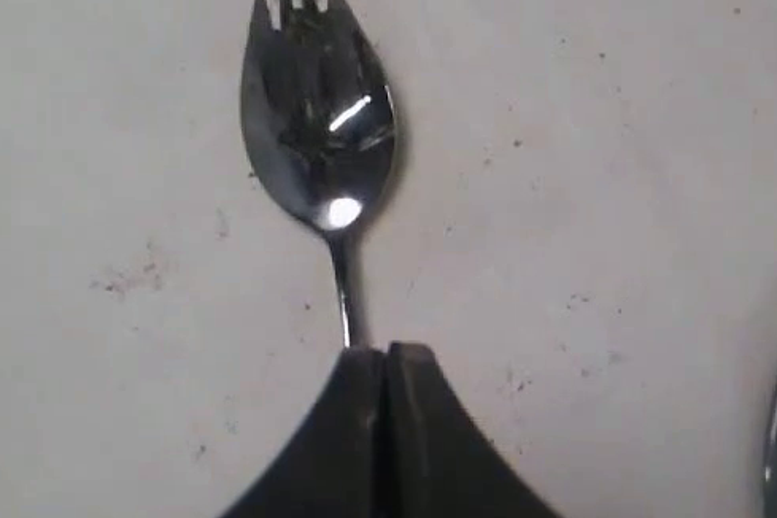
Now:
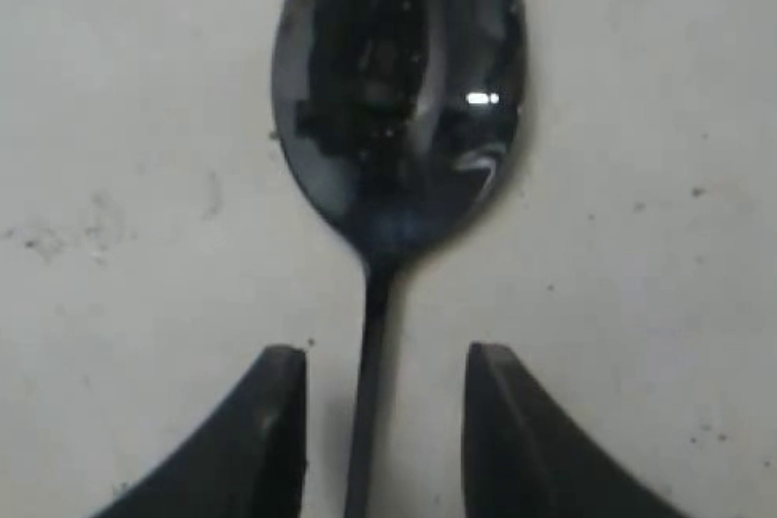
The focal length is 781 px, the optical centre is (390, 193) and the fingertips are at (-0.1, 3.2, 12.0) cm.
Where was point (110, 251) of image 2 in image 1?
[163, 279]
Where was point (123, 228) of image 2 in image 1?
[168, 260]
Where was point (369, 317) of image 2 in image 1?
[338, 276]
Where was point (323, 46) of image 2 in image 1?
[271, 109]
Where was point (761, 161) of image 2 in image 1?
[547, 115]
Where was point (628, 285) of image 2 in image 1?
[495, 214]
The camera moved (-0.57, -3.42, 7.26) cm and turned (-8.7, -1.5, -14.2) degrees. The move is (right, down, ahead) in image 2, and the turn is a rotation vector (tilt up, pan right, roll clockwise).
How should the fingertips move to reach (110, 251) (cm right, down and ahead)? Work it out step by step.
Match in image 1: (163, 279)
Lens distortion: small
With the camera's turn undone = (163, 279) rotated by (8.7, 1.5, 14.2) degrees = (185, 106)
Disparity in y = 106 − 251 = -145 px
Pixels from centre = 106 − 193 = -87 px
Depth = (focal length × move down − pixels from centre × move ahead) ÷ disparity = (781 × (-3.42) − (-87) × 7.26) ÷ (-145) = (-2671.02 − (-631.62)) ÷ (-145) = -2039.4 ÷ (-145) = 14.1 cm
Right of the camera = (x − centre x) × depth ÷ focal length = (110 − 390) × 14.1 ÷ 781 = -5.1 cm
Down from the camera = (y − centre y) × depth ÷ focal length = (251 − 193) × 14.1 ÷ 781 = 1.0 cm
Offset = (right, down, depth) − fingertips = (-5.1, 1.0, 14.1) − (-0.1, 3.2, 12.0) = (-5.0, -2.2, 2.1) cm
Is that point where the fingertips would close? no
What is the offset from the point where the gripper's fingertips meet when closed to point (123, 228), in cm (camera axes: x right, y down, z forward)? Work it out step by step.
Match in image 1: (168, 260)
Lens distortion: small
With the camera's turn undone = (168, 260) rotated by (8.7, 1.5, 14.2) degrees = (194, 88)
Disparity in y = 88 − 228 = -140 px
Pixels from centre = 88 − 193 = -105 px
Depth = (focal length × move down − pixels from centre × move ahead) ÷ disparity = (781 × (-3.42) − (-105) × 7.26) ÷ (-140) = (-2671.02 − (-762.3)) ÷ (-140) = -1908.72 ÷ (-140) = 13.6 cm
Right of the camera = (x − centre x) × depth ÷ focal length = (123 − 390) × 13.6 ÷ 781 = -4.6 cm
Down from the camera = (y − centre y) × depth ÷ focal length = (228 − 193) × 13.6 ÷ 781 = 0.6 cm
Offset = (right, down, depth) − fingertips = (-4.6, 0.6, 13.6) − (-0.1, 3.2, 12.0) = (-4.5, -2.6, 1.6) cm
Is that point where the fingertips would close? no
